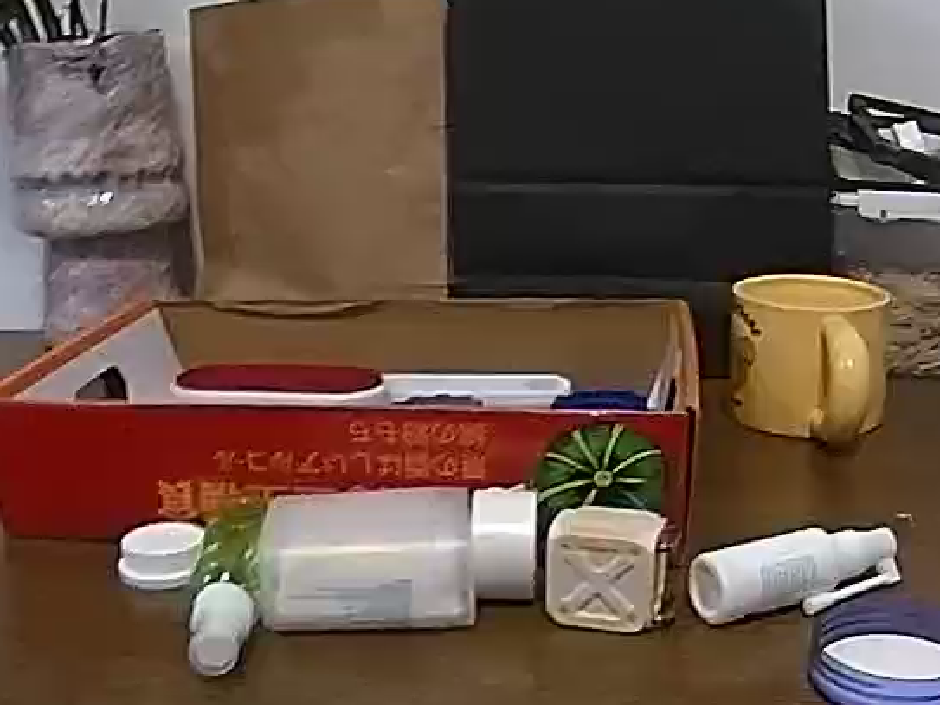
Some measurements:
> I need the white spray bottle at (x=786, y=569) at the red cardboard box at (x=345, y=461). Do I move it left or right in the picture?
left
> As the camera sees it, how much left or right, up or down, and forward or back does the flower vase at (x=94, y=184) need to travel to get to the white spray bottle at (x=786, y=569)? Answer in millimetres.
right 332, down 231, back 443
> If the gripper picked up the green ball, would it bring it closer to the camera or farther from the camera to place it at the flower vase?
farther
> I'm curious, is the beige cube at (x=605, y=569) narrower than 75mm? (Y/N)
Y
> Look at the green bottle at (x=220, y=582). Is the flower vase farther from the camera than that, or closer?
farther
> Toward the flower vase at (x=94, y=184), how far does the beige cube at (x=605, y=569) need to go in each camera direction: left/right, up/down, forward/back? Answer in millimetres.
left 257, up 229, forward 441
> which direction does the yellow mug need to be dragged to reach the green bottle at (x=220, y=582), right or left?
left
